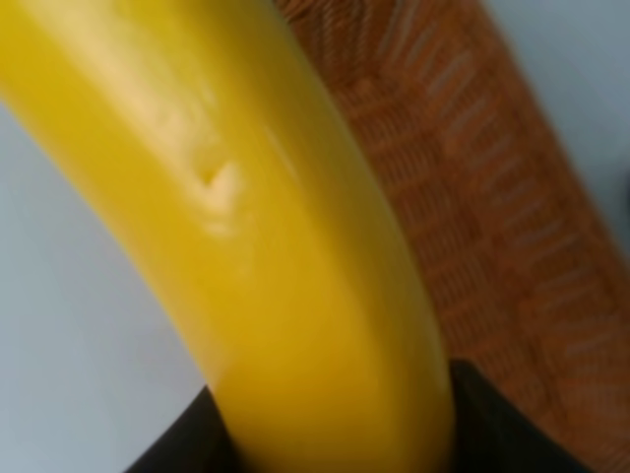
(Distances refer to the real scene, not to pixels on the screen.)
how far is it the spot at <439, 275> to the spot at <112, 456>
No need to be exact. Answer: around 7 inches
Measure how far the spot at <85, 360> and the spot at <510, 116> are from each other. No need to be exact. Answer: around 9 inches
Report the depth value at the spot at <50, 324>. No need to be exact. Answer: around 11 inches
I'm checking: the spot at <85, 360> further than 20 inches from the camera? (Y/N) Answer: N
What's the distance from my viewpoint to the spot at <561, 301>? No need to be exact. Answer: around 12 inches
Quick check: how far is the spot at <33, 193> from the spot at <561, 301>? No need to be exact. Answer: around 11 inches
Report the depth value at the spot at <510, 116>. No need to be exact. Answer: around 12 inches
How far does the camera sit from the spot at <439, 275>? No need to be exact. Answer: around 12 inches
